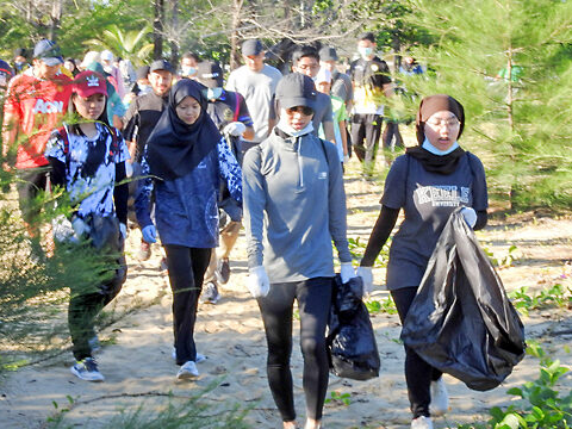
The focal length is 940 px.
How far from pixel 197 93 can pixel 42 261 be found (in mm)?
2870

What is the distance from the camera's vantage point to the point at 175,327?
18.8 ft

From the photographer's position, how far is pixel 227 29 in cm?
1626

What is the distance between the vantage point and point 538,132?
9860 mm

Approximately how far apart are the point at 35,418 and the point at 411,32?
43.9 ft

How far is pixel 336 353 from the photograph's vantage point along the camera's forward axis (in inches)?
176

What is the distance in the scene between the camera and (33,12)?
2.77 metres

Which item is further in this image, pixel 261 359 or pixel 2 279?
pixel 261 359

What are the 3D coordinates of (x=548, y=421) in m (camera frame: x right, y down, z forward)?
(1.28, 1.01, 4.55)

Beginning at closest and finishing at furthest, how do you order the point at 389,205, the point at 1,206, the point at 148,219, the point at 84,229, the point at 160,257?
the point at 1,206
the point at 84,229
the point at 389,205
the point at 148,219
the point at 160,257

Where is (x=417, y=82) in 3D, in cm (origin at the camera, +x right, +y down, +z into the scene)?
(147, -147, 1044)

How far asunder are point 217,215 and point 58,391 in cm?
139

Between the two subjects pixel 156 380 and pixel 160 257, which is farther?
pixel 160 257

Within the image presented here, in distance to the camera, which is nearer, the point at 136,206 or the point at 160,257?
the point at 136,206

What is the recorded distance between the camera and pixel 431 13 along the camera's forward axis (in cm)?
1042

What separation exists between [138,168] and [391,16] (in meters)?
10.8

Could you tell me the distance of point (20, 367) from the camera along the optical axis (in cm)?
293

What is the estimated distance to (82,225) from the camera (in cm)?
393

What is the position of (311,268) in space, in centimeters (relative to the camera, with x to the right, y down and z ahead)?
(12, 26, 446)

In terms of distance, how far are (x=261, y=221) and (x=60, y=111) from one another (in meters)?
1.69

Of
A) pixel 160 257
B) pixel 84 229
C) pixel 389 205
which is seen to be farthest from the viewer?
pixel 160 257

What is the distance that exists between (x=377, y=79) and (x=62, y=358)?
8595mm

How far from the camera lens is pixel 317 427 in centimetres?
453
